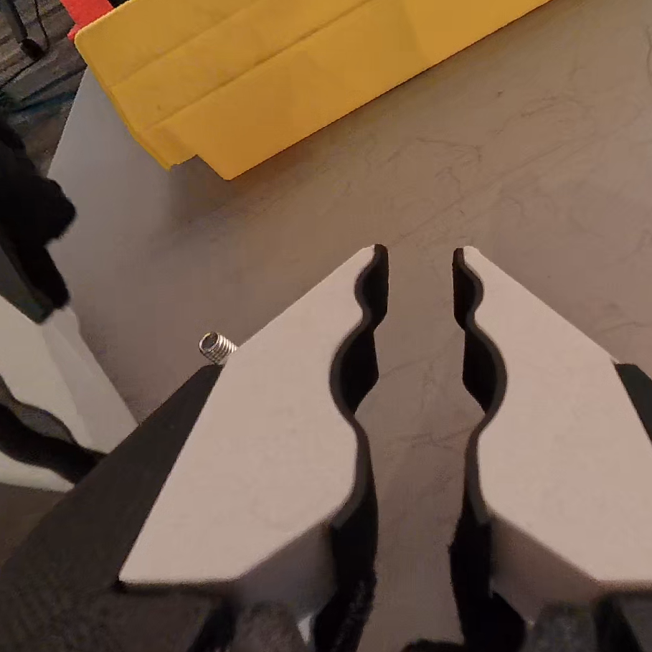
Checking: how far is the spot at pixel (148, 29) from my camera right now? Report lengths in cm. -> 26.7cm
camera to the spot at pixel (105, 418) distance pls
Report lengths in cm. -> 20.8cm
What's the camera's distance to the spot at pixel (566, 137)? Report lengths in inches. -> 9.0in
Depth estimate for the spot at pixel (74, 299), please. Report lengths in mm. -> 360mm
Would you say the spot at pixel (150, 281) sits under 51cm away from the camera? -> Yes
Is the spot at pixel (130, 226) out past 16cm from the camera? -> Yes
